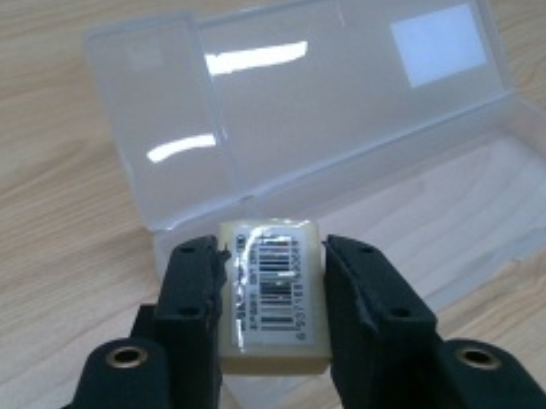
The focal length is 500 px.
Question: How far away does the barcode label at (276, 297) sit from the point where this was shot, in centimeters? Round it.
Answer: about 10cm

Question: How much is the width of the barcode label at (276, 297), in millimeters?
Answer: about 15mm

